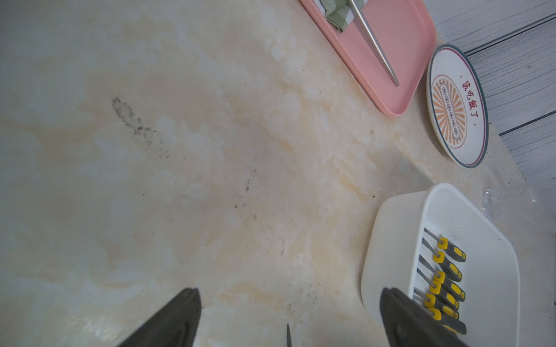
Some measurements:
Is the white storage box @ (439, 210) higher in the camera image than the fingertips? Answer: Yes
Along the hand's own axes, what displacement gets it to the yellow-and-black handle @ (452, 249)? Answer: Right by 25.3 cm, down by 12.8 cm, forward by 14.9 cm
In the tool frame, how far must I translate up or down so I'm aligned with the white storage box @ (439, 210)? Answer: Down by 5.5 cm
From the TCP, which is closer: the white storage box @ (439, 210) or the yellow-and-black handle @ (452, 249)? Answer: The white storage box
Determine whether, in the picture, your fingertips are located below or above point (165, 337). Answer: Above
